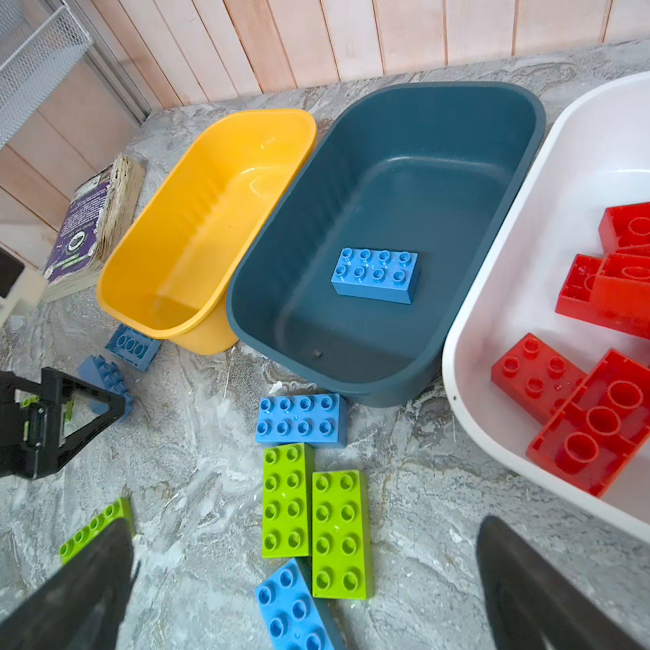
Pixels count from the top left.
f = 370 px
Q: Work out how much the end effector should move sideways and vertically to point at the blue brick at x=297, y=617.
A: 1 millimeter left, then 141 millimeters down.
Q: Along the gripper's forward direction, how far do the fingertips have left to the yellow tub at x=171, y=264?
A: 342 millimeters.
Q: Which one is the hand closer to, the lime green brick at x=341, y=520 or the blue lego at x=308, y=418?
A: The lime green brick.
Q: How much more forward travel do the fingers need to be level with the blue brick at x=297, y=617?
A: 54 millimeters.
Q: Lateral shift needed to align the end effector with the yellow tub at x=171, y=264?
A: 143 millimeters left.
